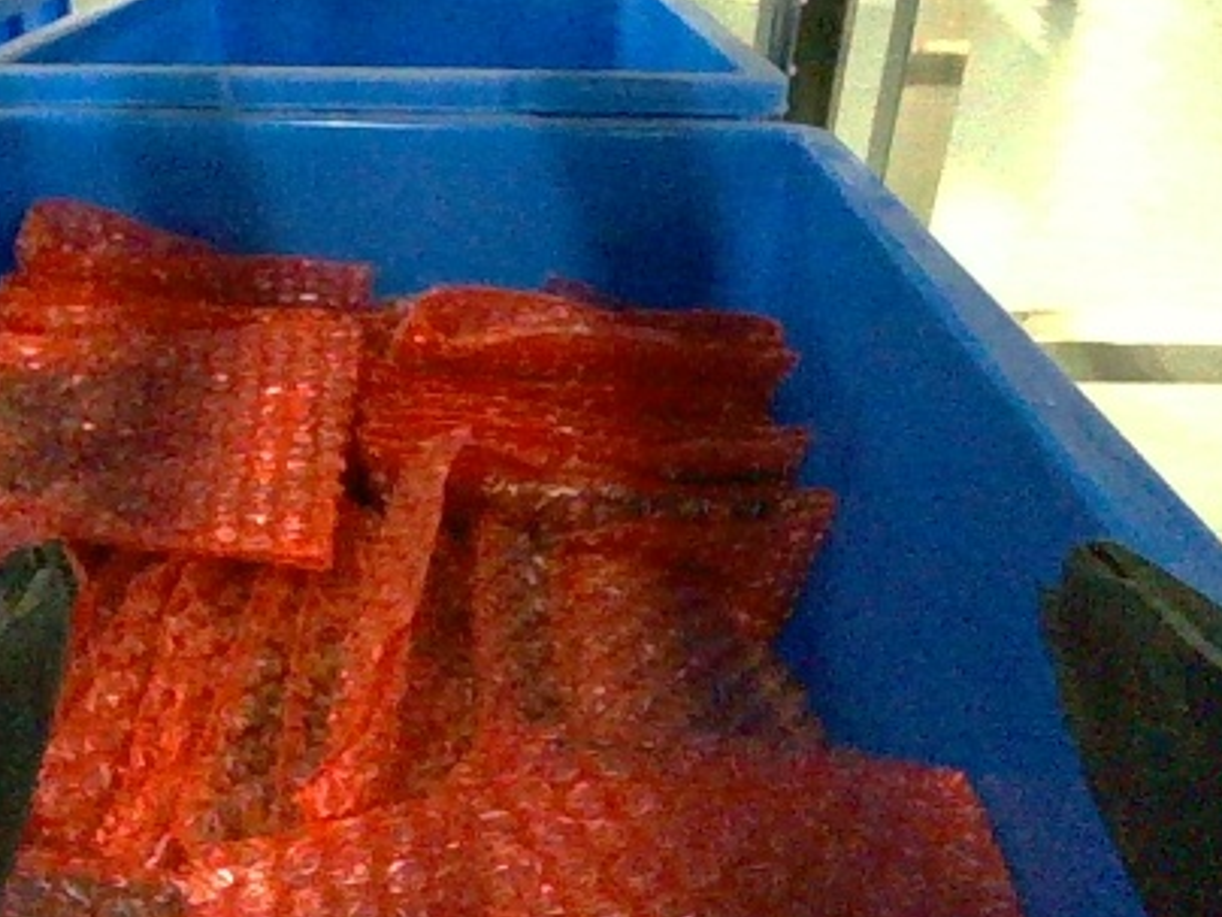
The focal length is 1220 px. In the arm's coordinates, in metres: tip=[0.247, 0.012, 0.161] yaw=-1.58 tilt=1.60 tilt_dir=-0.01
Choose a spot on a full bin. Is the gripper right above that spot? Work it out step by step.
Full bin: pixel (905, 340)
Going straight down, the gripper lands: below the image
Error right in the image ~ 0.117 m
Error up in the image ~ 0.210 m
Image right, in the arm's axes = (cos(yaw), sin(yaw)) = (cos(-1.58), sin(-1.58)) = (-0.009, -1.000)
Image up, in the arm's axes = (-sin(yaw), cos(yaw)) = (1.000, -0.009)
Move = error right * image right + error up * image up = 0.117 * (-0.009, -1.000) + 0.210 * (1.000, -0.009) = (0.209, -0.119) m
Target = tip + move = (0.247, 0.012) + (0.209, -0.119) = (0.456, -0.107) m
Length of the move = sqrt(0.209**2 + (-0.119)**2) = 0.241 m
Lined up (within 0.02 m)? 0.241 >= 0.02, so no
